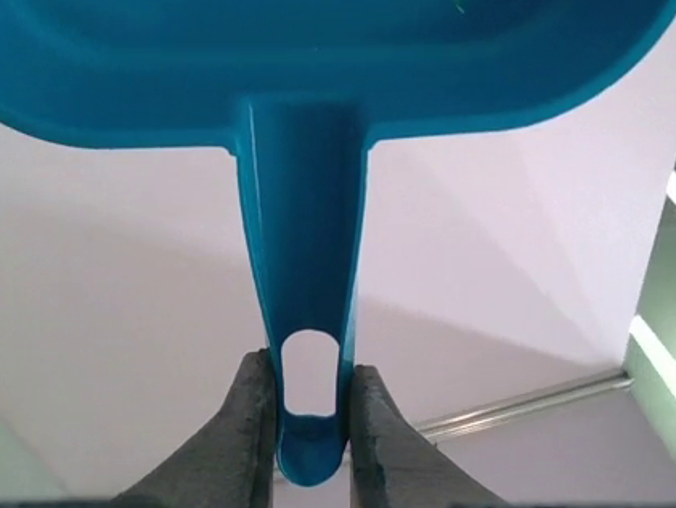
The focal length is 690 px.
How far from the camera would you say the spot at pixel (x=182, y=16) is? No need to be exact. It's about 12 centimeters away.
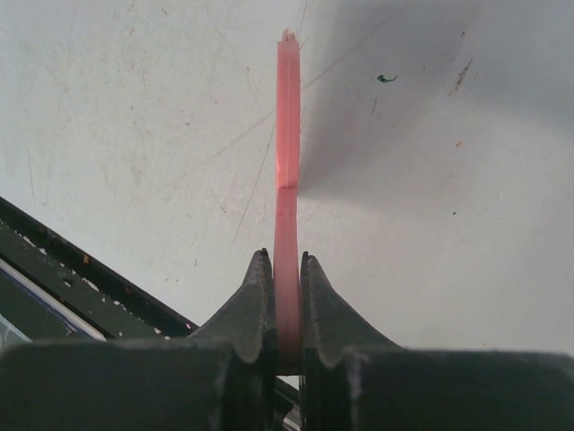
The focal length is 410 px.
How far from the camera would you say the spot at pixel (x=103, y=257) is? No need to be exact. It's about 40 centimeters away.
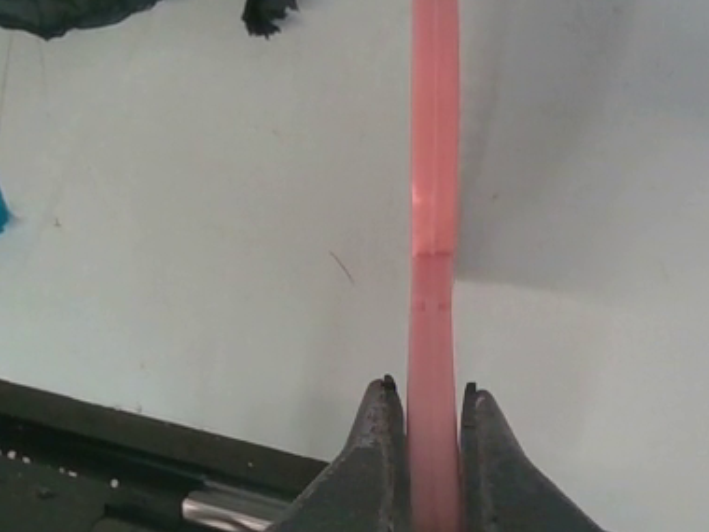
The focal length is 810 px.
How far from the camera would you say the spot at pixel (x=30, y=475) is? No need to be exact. It's about 36 centimeters away.
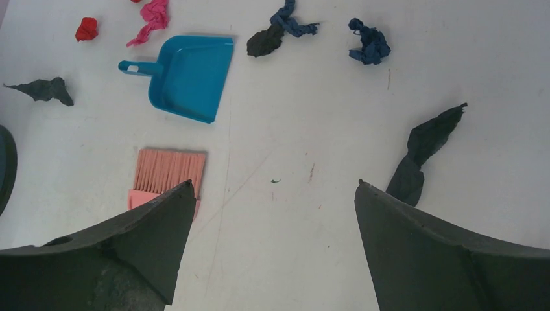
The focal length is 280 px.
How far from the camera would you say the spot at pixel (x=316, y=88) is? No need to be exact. It's about 35 centimeters away.
